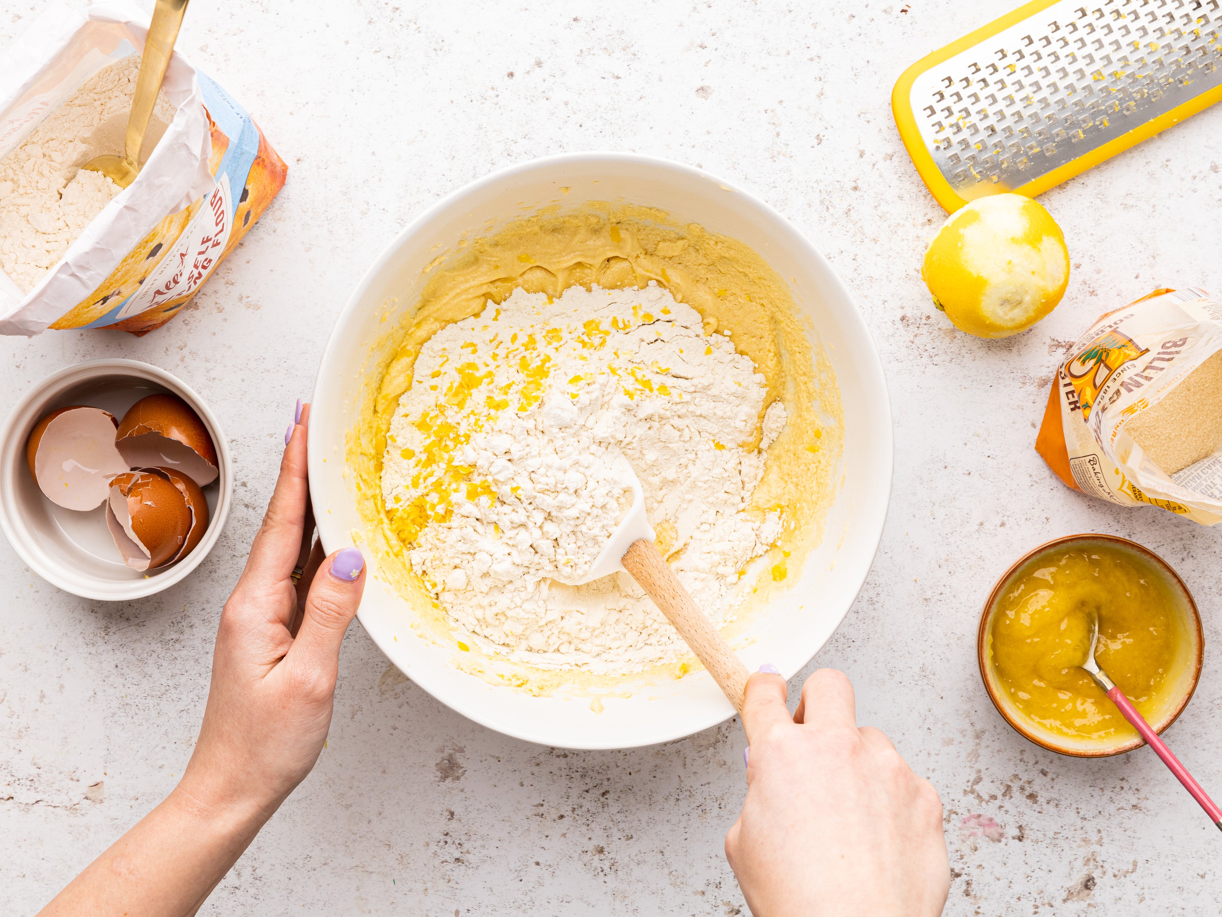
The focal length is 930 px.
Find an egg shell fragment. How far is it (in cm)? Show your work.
Position in the image: (75, 456)
Endpoints: (75, 509), (76, 405)
Span in pixels = sqrt((76 - 75)^2 + (509 - 405)^2) = 104 px
Real span: about 4.6 cm
Distance = focal length * real span / span in pixels = 930 * 4.6 / 104 = 41.1 cm
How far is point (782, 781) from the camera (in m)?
0.335
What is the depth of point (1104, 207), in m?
0.451
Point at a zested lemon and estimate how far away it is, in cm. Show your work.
Position in the image: (997, 266)
Endpoints: (942, 309), (1054, 220)
Span in pixels = sqrt((1054 - 942)^2 + (309 - 220)^2) = 143 px
Real span: about 6.4 cm
Distance = focal length * real span / span in pixels = 930 * 6.4 / 143 = 41.6 cm
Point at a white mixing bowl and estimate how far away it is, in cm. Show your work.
Position in the image: (774, 622)
Endpoints: (490, 177), (730, 715)
Span in pixels = sqrt((730 - 490)^2 + (715 - 177)^2) = 589 px
Real span: about 24.3 cm
Distance = focal length * real span / span in pixels = 930 * 24.3 / 589 = 38.4 cm
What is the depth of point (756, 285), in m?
0.421
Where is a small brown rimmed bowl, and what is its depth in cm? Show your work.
Position in the image: (1175, 696)
Endpoints: (986, 688), (1199, 615)
Span in pixels = sqrt((1199 - 986)^2 + (688 - 615)^2) = 225 px
Real span: about 10.4 cm
Distance = focal length * real span / span in pixels = 930 * 10.4 / 225 = 43.0 cm
